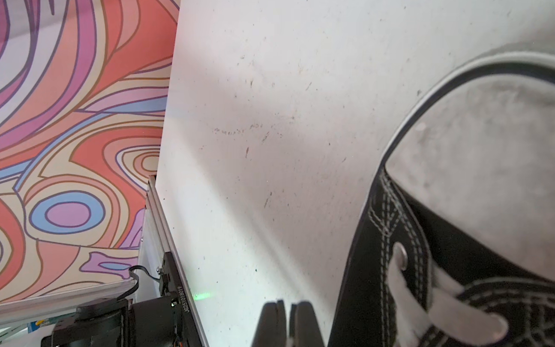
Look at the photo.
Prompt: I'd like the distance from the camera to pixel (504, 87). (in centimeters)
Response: It's about 7.8 centimeters away.

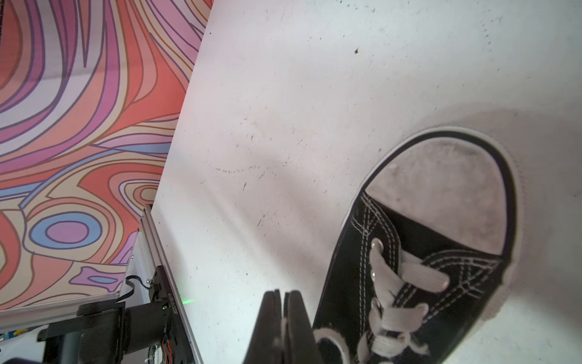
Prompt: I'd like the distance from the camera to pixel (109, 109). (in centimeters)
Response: It's about 46.2 centimeters away.

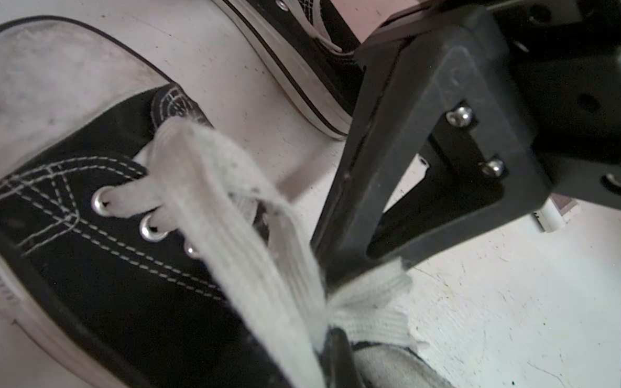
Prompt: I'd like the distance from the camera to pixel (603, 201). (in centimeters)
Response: It's about 11.4 centimeters away.

